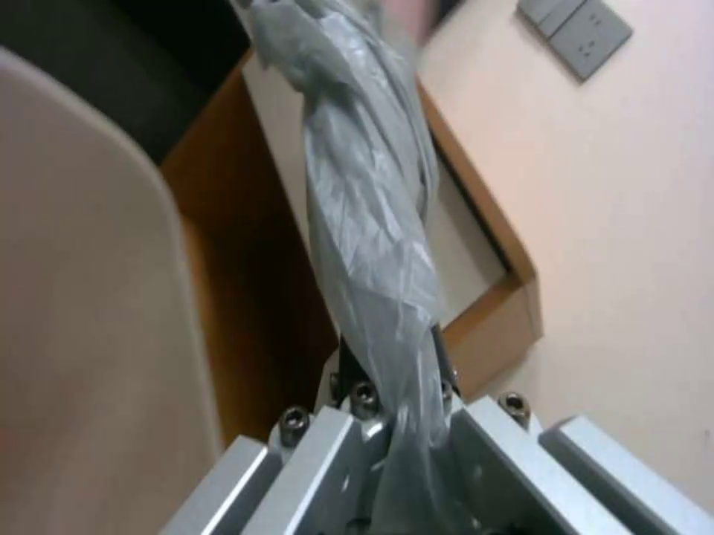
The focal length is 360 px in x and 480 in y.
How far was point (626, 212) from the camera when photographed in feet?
1.774

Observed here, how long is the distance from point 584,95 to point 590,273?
0.743 feet

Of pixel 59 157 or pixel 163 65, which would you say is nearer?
pixel 59 157

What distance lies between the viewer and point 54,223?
0.222m

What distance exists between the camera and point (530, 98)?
24.95 inches

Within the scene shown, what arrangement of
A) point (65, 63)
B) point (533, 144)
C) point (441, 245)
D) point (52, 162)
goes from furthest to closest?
point (533, 144) > point (65, 63) > point (441, 245) > point (52, 162)

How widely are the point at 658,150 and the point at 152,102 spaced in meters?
0.795

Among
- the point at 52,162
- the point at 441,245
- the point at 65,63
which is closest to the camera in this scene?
the point at 52,162

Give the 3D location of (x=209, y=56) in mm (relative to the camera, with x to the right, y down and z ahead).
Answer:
(-232, -250, 562)

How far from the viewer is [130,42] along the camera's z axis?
0.513m

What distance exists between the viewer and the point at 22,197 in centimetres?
20.6

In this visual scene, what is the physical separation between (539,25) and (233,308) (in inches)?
25.65

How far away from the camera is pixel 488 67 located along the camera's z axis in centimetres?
67.9

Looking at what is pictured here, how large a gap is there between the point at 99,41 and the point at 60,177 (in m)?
0.387

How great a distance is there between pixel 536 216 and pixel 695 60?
27.2 centimetres

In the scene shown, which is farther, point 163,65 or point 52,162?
point 163,65

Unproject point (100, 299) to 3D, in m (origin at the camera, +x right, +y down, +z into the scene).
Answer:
(-0.171, 0.014, 0.238)

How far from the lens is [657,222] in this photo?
0.521 meters

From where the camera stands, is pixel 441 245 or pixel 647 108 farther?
pixel 647 108

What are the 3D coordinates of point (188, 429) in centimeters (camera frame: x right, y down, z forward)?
(-8.7, 6.1, 18.5)

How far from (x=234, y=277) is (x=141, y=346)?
42.2 cm

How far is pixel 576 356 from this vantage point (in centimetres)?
53.9

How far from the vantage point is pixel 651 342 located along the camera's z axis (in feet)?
1.643
